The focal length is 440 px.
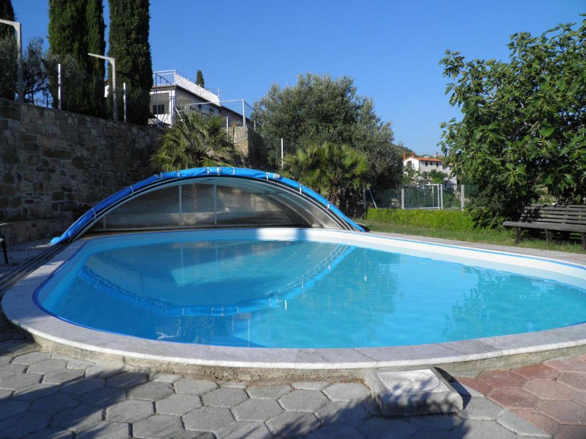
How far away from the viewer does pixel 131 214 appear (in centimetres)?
1364

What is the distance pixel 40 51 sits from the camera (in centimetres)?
1334

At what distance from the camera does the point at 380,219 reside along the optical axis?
17.7m

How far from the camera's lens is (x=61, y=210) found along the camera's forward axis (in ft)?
40.5

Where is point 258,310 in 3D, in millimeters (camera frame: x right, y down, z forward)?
(-448, 1174, 5738)

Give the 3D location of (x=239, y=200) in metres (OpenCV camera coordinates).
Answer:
(-1.86, -0.65, 15.43)

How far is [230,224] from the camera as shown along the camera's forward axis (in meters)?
15.4

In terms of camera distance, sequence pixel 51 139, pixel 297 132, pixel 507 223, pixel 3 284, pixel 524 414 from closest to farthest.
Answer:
pixel 524 414 < pixel 3 284 < pixel 507 223 < pixel 51 139 < pixel 297 132

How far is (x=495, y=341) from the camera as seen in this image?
10.9 feet

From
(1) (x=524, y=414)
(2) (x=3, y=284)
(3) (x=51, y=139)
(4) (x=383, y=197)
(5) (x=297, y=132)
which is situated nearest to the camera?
(1) (x=524, y=414)

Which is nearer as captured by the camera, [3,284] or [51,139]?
[3,284]

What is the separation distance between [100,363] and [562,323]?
5.08 m

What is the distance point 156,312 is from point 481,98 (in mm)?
8542

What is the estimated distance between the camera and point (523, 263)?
26.5ft

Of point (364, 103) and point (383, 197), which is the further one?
point (364, 103)

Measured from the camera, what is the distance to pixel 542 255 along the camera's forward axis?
8.05m

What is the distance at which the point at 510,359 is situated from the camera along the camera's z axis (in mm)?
3166

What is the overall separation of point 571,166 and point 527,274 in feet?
10.3

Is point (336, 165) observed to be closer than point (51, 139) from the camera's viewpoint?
No

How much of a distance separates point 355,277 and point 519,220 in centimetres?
503

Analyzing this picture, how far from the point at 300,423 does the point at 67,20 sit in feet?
54.8

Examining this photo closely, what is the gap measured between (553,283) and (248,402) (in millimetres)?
6247

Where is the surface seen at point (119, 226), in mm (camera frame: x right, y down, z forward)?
(-5226, 216, 13383)
